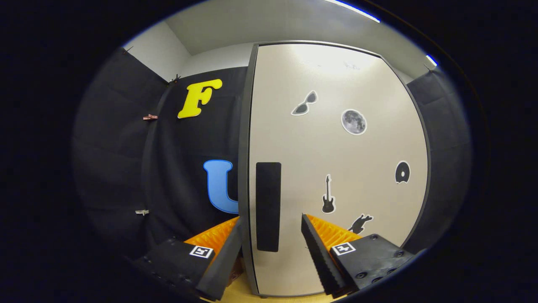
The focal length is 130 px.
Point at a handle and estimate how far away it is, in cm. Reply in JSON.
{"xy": [268, 206], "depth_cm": 16.9}
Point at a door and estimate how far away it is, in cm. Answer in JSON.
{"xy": [336, 168], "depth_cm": 17.0}
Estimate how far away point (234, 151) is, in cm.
65.0
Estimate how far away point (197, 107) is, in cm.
69.3
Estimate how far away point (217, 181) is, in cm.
63.3
